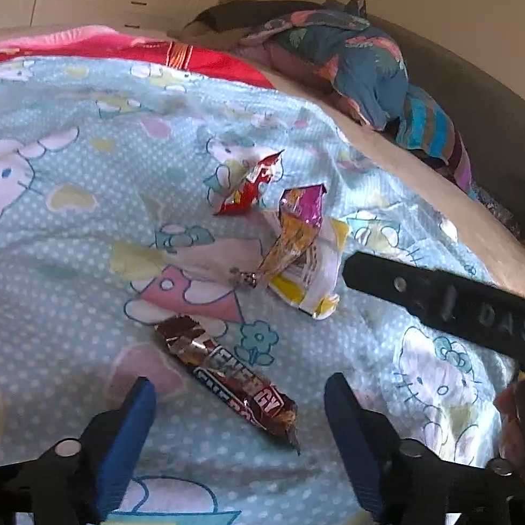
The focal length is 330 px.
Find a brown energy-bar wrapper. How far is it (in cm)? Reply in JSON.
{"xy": [231, 381], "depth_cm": 13.4}
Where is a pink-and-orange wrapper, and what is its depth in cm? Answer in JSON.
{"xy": [298, 226], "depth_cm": 19.5}
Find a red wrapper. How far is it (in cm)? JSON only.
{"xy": [249, 187], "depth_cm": 26.6}
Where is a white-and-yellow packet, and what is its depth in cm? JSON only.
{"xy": [316, 280], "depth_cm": 18.8}
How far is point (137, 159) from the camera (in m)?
0.23
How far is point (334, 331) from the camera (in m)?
0.20
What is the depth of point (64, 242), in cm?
16.7
